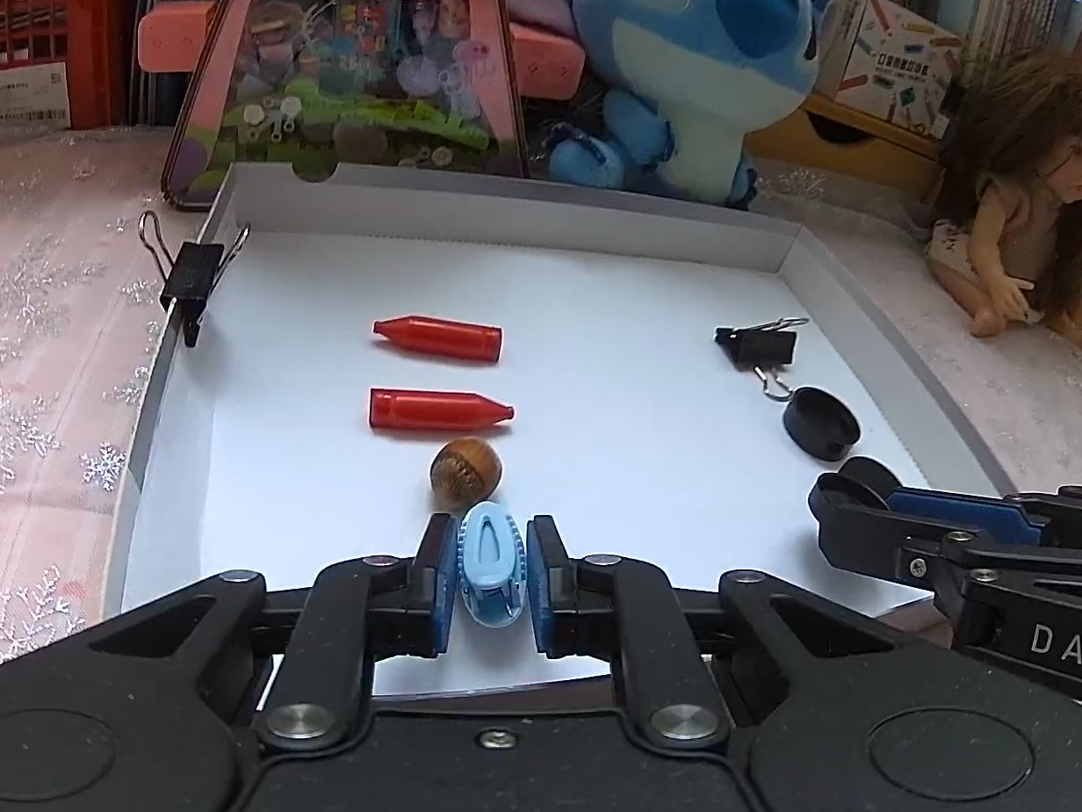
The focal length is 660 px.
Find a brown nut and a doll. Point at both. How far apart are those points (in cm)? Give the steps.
Brown nut: pixel (464, 475), depth ~ 18.0 cm
Doll: pixel (1029, 157), depth ~ 35.5 cm
Gap across the image ~ 45.8 cm
Depth gap = 35.5 - 18.0 = 17.5 cm
Distance = sqrt(gap across the image**2 + depth gap**2) = sqrt(45.8**2 + 17.5**2) = 49.0 cm
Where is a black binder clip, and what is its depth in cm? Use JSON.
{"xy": [191, 272], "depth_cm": 19.3}
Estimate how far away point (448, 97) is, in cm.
29.1
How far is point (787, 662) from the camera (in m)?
0.068
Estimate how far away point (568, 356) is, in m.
0.254
